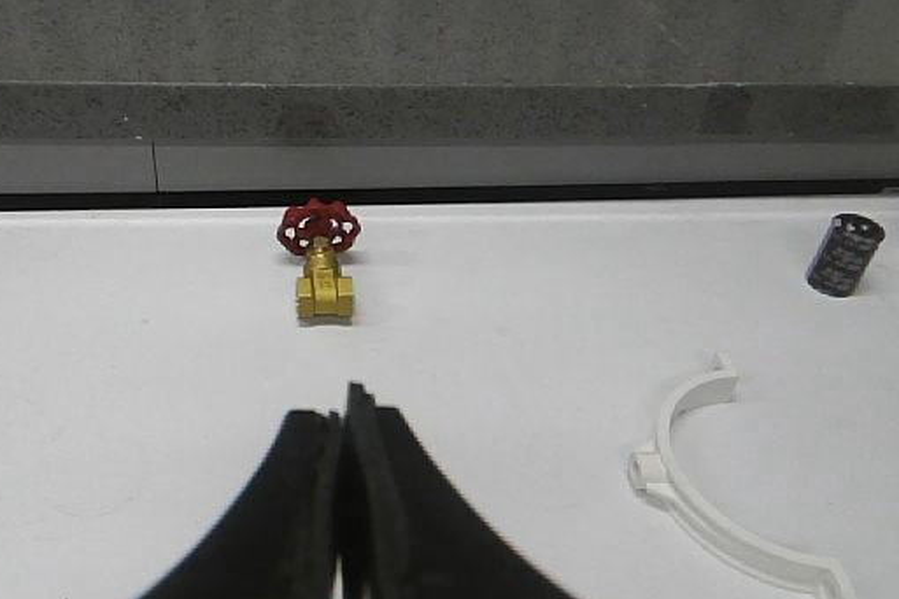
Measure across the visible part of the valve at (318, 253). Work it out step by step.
Real size ≈ 7.1 cm
Opposite edges: (318, 200), (318, 316)
Size in the image = 316 - 200 = 116 px
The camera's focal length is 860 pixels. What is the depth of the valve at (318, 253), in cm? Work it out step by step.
Depth = focal length × real size / size in the image = 860 × 7.1 / 116 = 52.6 cm
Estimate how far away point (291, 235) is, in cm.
54.8
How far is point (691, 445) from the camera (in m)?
0.449
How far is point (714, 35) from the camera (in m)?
0.618
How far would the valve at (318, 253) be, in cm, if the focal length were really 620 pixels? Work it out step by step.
Depth = focal length × real size / size in the image = 620 × 7.1 / 116 = 37.9 cm
